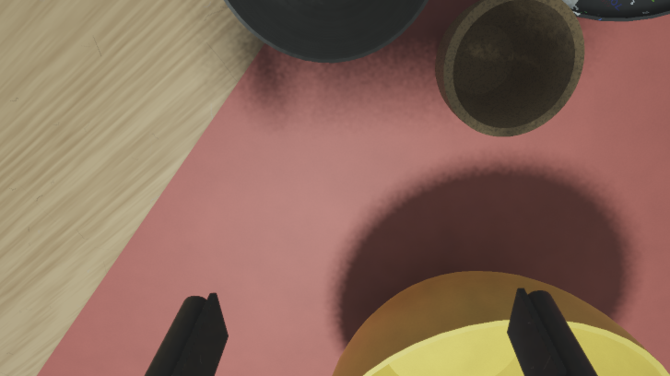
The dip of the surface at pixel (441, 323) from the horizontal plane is 88 deg.
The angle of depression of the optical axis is 69 deg.
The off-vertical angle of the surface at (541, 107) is 1 deg.
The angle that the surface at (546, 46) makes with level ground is 81 deg.
